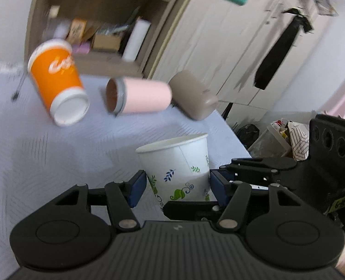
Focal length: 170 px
<question>Can you tell me which is farther away, the orange paper cup at x=57, y=82 or the beige tumbler at x=193, y=95?</question>
<answer>beige tumbler</answer>
<question>Which of the two, point x=260, y=79 or the pink tumbler at x=139, y=97, is further from the camera?</question>
<answer>point x=260, y=79</answer>
<question>What's the distance to point x=238, y=53 from the camera position (m)?</question>
<answer>0.685</answer>
<question>Tell which is farther away: point x=135, y=195 or point x=115, y=65.</question>
<answer>point x=115, y=65</answer>
<question>Could you estimate how far point x=130, y=44 is from the camera (m)?</question>
<answer>0.611</answer>
<question>Which is farther out, point x=126, y=159 or point x=203, y=90?</question>
<answer>point x=203, y=90</answer>
<question>The pink tumbler at x=139, y=97 from the orange paper cup at x=57, y=82, distance (m)?</question>
<answer>0.135</answer>
